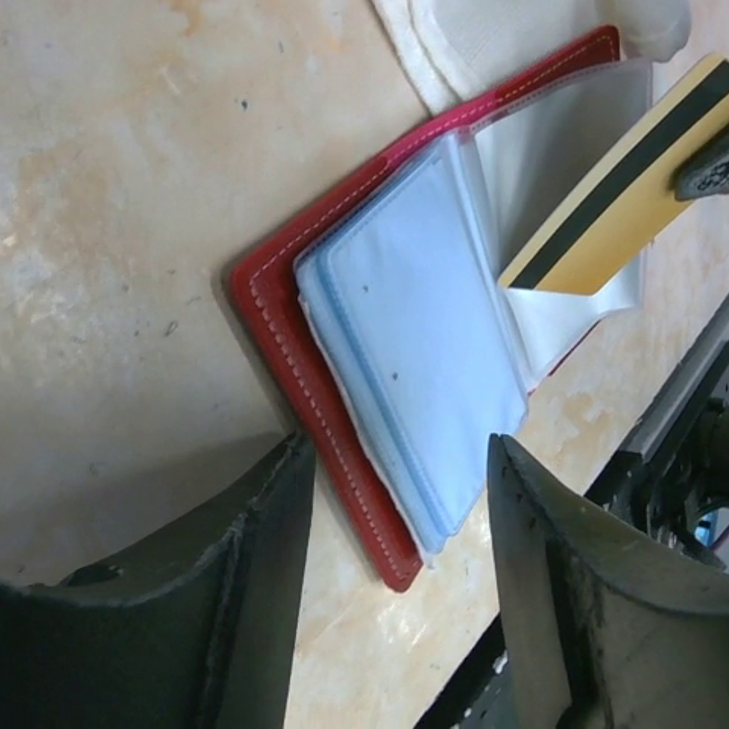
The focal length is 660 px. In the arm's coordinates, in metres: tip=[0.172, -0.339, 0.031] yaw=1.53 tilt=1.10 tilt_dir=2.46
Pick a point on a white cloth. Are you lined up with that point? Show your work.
White cloth: at (465, 41)
Going straight down, the gripper lands at: (359, 443)
Gap right in the picture ≈ 0.043 m
Gap up in the picture ≈ 0.107 m
Picture right, in the arm's axes = (cos(yaw), sin(yaw)) = (cos(1.53), sin(1.53)) = (0.041, 0.999)
Picture up, in the arm's axes = (-sin(yaw), cos(yaw)) = (-0.999, 0.041)
Move = gap right × picture right + gap up × picture up = 0.043 × (0.041, 0.999) + 0.107 × (-0.999, 0.041) = (-0.105, 0.047) m
Target = tip + move = (0.172, -0.339) + (-0.105, 0.047) = (0.067, -0.292) m
Length of the move = √((-0.105)² + 0.047²) = 0.115 m
Lined up (within 0.02 m)? 0.115 ≥ 0.02, so no
